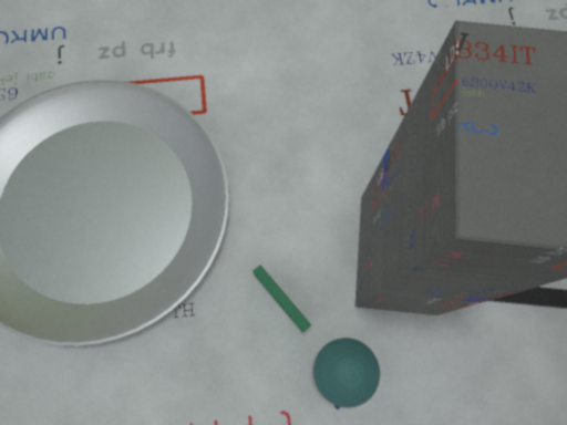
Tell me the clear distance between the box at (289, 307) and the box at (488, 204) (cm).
3.5 centimeters
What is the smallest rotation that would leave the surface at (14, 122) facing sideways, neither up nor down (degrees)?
60 degrees
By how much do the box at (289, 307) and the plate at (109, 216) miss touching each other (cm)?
2.8 centimeters
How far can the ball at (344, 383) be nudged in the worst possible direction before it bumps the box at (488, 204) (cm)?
2.3 centimeters
